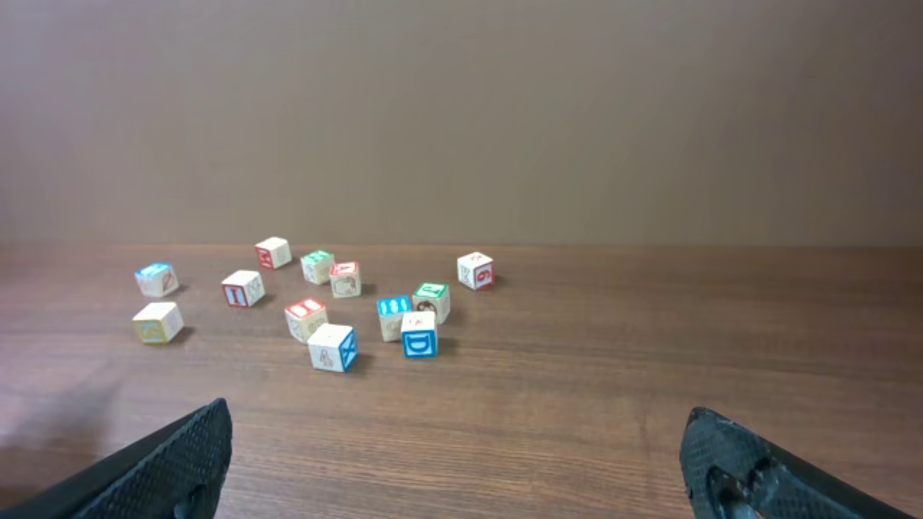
Horizontal direction for moving the red-faced cube near (476, 264) to the blue-faced cube near (332, 343)? (left/right)
[1] left
[2] right
[1]
relative to the red-faced cube near (476, 264), is the blue-faced cube near (332, 343) down or up in the photo
[1] down
[2] up
[1]
moving the gripper 18 cm forward: do the fingertips end up past the blue-faced cube near (332, 343)?
[1] Yes
[2] No
[2]
Would going 17 cm forward take the gripper's fingertips beyond the red-faced cube near (476, 264)?
[1] Yes
[2] No
[2]
